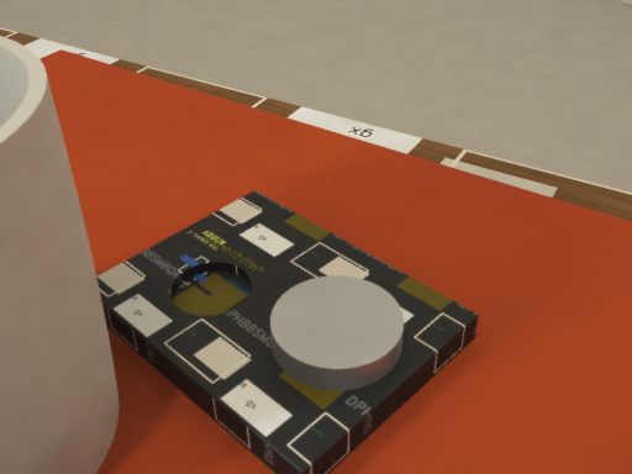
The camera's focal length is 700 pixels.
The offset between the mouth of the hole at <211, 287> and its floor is 0.5 centimetres.
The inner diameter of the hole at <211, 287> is 3.0 centimetres.
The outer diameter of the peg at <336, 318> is 4.4 centimetres.
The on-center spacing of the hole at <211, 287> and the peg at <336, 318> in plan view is 5.3 centimetres.
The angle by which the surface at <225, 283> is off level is 0°.
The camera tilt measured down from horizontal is 37°.
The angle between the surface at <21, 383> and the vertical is 2°.
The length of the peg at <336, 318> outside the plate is 1.0 centimetres.
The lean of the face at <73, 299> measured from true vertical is 2°.
